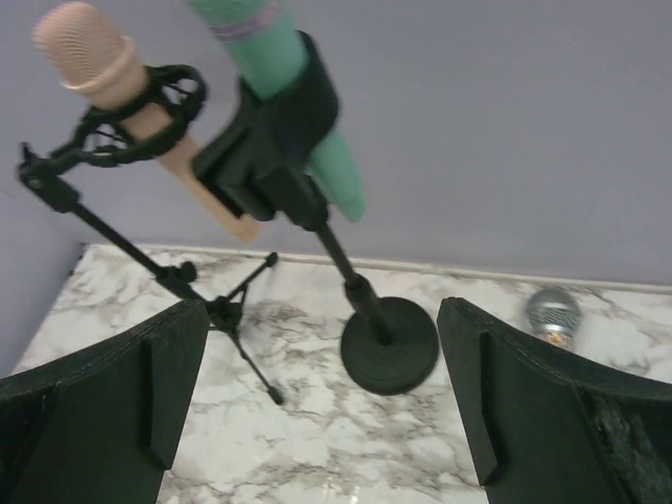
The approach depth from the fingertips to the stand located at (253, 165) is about seventy millimetres.
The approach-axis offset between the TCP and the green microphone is one hundred ten millimetres.
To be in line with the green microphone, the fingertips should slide twenty-nine millimetres to the left.
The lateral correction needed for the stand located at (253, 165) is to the left.
